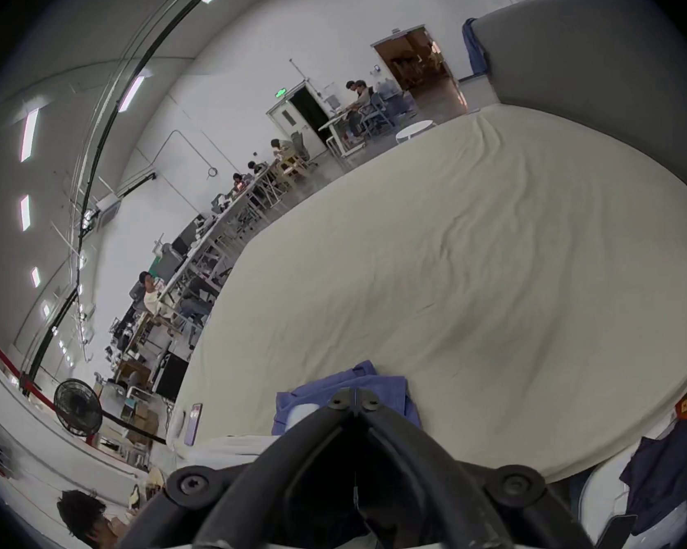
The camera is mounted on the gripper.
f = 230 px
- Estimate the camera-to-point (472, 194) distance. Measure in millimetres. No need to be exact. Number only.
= 544
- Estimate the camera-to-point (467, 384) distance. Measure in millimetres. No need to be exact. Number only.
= 284
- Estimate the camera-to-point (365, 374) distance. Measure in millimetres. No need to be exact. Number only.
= 369
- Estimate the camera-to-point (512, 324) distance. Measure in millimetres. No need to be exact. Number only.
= 294
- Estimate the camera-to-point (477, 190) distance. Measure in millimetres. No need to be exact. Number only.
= 543
